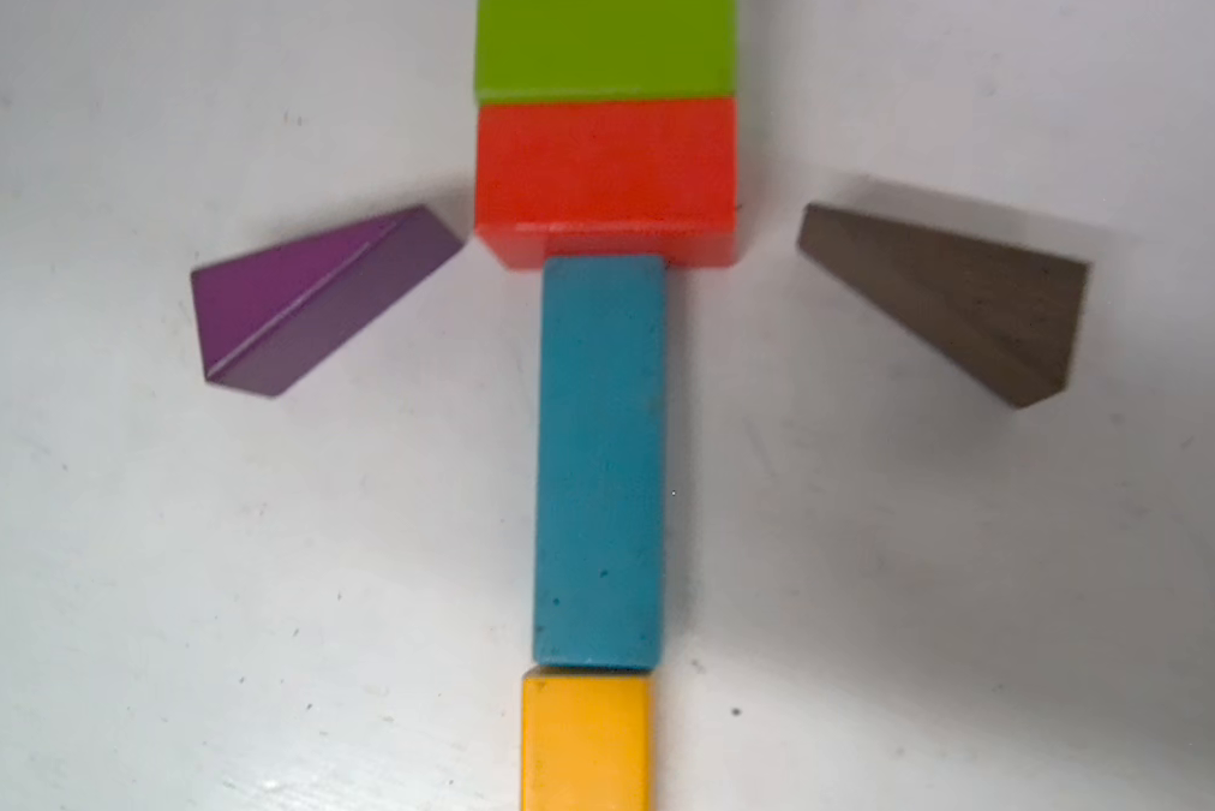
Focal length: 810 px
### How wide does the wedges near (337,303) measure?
Approx. 28 mm.

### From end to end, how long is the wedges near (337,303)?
Approx. 59 mm.

